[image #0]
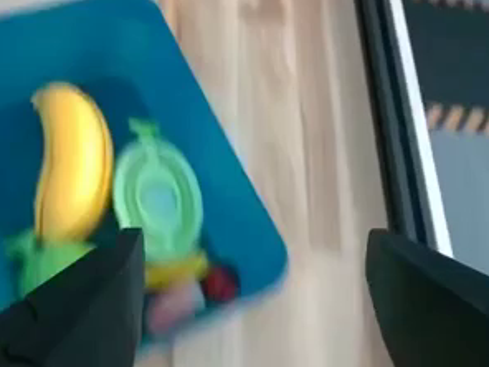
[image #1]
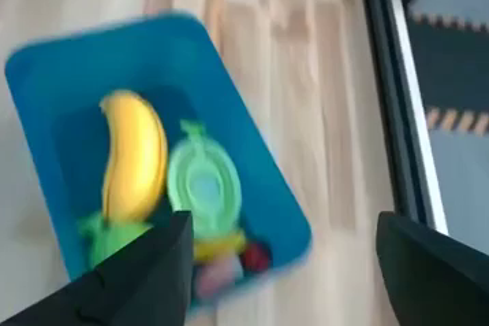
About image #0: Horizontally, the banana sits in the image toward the left.
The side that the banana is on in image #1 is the left.
